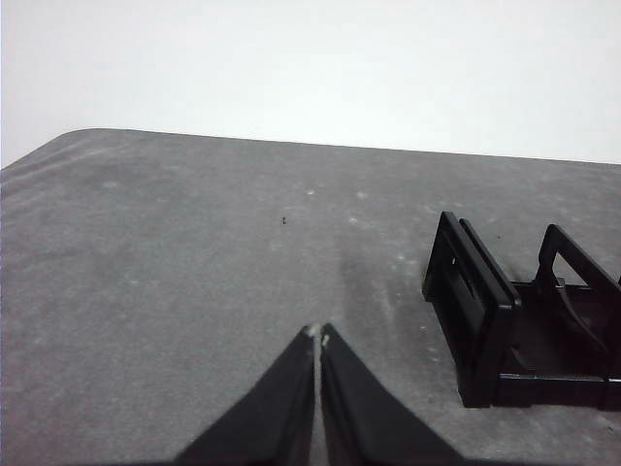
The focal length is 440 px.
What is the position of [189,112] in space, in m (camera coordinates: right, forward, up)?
(-0.204, 0.705, 0.194)

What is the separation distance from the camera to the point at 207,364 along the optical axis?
11.55 inches

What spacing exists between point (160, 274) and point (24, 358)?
0.117 m

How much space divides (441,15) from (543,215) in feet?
1.049

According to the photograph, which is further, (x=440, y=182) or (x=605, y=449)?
(x=440, y=182)

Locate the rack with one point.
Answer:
[524, 325]

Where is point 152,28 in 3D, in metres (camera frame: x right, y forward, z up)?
(-0.241, 0.647, 0.300)

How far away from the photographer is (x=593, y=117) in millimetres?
701

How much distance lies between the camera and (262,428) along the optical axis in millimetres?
75

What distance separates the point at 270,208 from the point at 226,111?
272 millimetres

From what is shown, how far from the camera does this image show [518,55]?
659mm

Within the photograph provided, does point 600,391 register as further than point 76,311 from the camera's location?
No

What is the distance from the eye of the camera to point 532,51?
2.150 feet

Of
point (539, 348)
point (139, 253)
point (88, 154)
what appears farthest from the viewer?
point (88, 154)

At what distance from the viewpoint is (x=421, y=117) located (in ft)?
2.311

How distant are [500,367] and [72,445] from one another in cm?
24.4

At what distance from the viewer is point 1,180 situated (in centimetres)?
52.6

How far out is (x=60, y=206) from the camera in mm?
475
